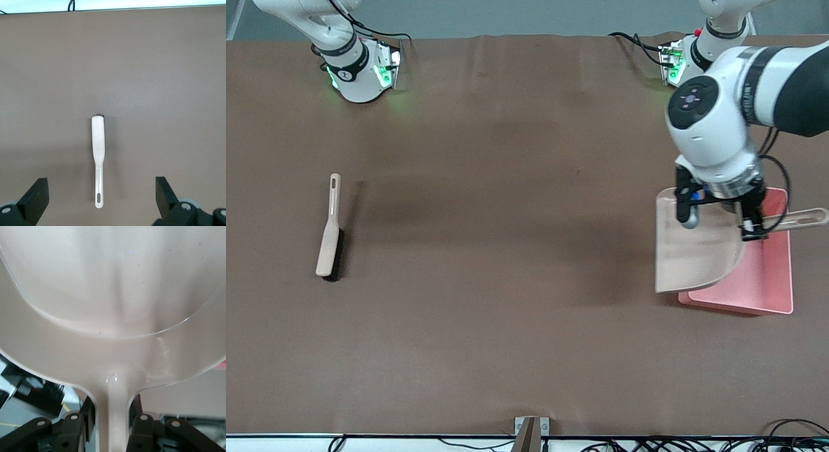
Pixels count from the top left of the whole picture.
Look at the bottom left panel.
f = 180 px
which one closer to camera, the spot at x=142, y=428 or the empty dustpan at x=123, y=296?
The spot at x=142, y=428 is nearer.
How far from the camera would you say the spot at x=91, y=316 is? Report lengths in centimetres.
Looks like 18.0 cm.
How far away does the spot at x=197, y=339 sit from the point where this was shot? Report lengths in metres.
0.145 m.
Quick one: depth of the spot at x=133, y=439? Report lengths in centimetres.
8.8 cm from the camera.
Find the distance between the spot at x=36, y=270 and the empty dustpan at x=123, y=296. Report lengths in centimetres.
Close to 8.2 cm.
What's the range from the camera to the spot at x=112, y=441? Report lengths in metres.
Roughly 0.131 m.
